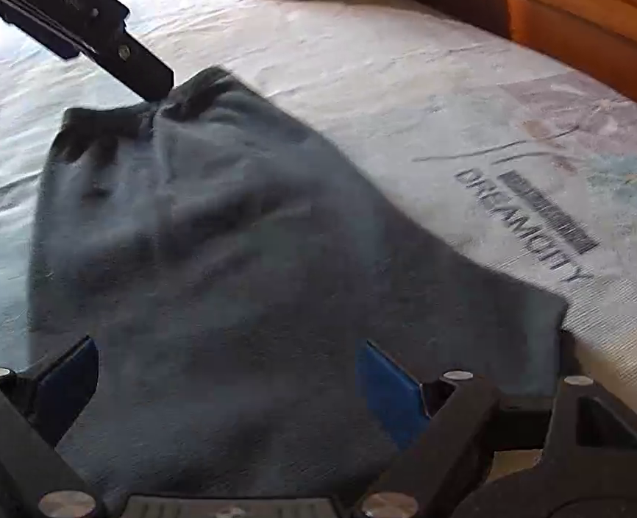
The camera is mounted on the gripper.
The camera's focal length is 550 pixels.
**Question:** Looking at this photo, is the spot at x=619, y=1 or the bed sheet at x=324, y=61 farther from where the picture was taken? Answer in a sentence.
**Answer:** For the spot at x=619, y=1 versus the bed sheet at x=324, y=61, the deeper object is the bed sheet at x=324, y=61.

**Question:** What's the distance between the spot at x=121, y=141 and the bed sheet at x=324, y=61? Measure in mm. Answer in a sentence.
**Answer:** The direct distance between the spot at x=121, y=141 and the bed sheet at x=324, y=61 works out to 196mm.

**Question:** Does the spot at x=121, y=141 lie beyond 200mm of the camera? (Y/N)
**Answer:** Y.

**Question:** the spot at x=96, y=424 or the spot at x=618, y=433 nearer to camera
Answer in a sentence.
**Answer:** Of the spot at x=96, y=424 and the spot at x=618, y=433, the camera is closer to the spot at x=618, y=433.

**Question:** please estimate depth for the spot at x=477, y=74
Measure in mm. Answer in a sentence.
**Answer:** From the look of it, the spot at x=477, y=74 is 402mm from the camera.

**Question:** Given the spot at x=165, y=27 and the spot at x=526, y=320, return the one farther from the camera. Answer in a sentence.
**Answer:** Comparing the spot at x=526, y=320 and the spot at x=165, y=27, the more distant object is the spot at x=165, y=27.

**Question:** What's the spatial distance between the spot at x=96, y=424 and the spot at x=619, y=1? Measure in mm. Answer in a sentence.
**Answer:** The segment joining the spot at x=96, y=424 and the spot at x=619, y=1 has a length of 431mm.

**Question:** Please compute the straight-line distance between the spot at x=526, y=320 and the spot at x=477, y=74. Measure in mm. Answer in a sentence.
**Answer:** The actual distance between the spot at x=526, y=320 and the spot at x=477, y=74 is close to 264mm.

